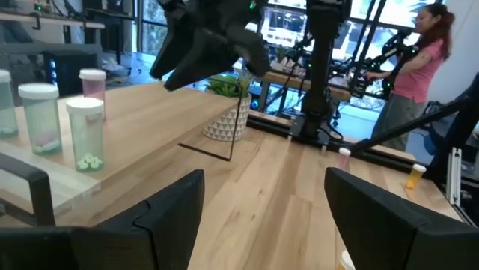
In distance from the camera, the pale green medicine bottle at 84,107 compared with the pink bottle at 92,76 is closer.
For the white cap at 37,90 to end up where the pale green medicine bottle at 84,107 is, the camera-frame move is 5cm to the right, 2cm down and 1cm back.
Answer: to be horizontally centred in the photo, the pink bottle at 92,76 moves right.
